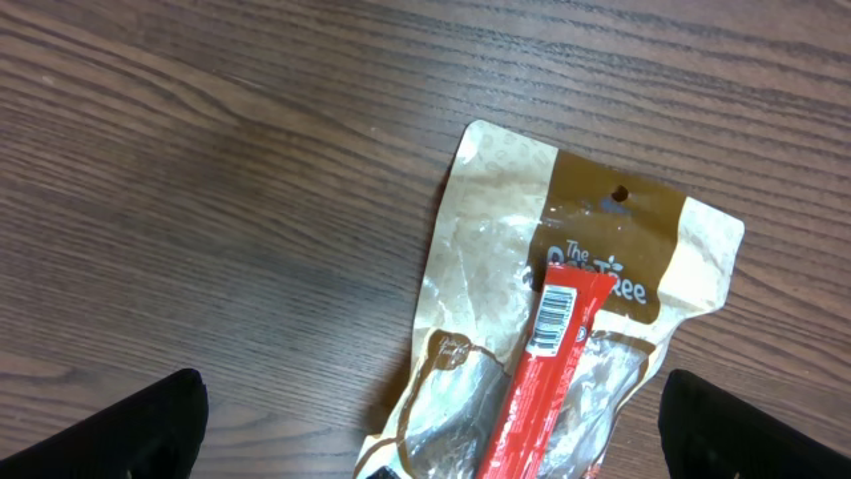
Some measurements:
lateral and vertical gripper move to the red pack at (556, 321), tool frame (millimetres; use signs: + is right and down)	+57, +42
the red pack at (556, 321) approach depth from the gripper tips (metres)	0.083
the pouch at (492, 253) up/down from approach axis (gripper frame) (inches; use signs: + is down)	+0.8
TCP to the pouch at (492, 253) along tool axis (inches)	4.2
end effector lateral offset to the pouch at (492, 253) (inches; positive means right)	+1.2
